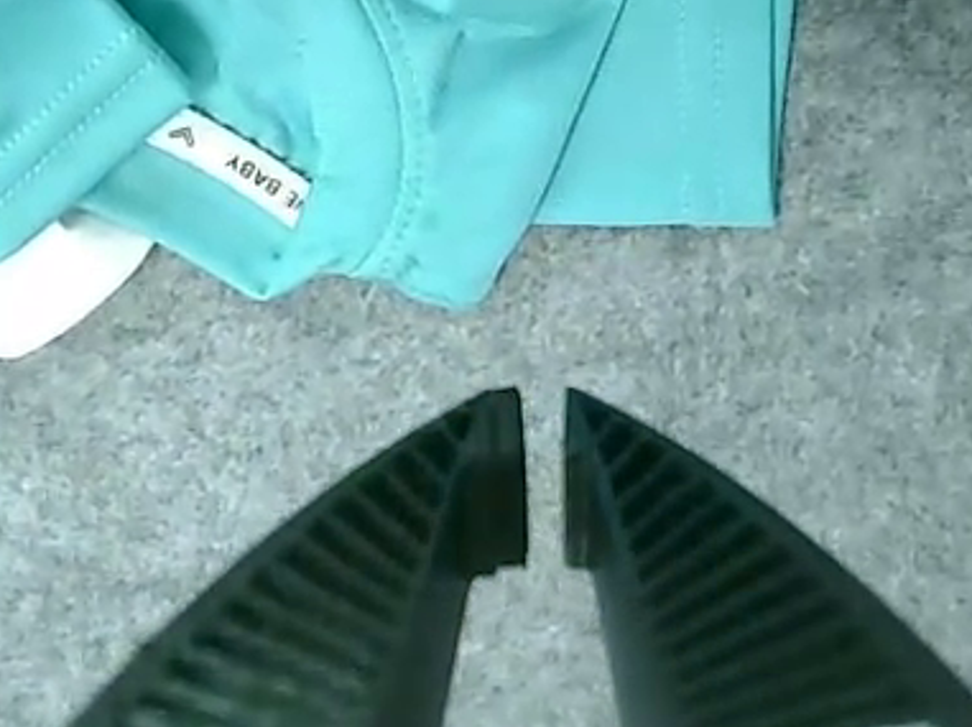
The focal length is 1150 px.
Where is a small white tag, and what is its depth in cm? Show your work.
Position in the image: (190, 136)
Edge pixels: (164, 122), (305, 205)
Size in the image = sqrt((305 - 164)^2 + (205 - 122)^2) = 164 px
True size: about 3.2 cm
Distance from the camera = focal length * true size / size in the image = 1150 * 3.2 / 164 = 22.4 cm
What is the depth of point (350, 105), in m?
0.22
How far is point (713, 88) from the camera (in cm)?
22.3
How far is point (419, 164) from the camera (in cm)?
22.6
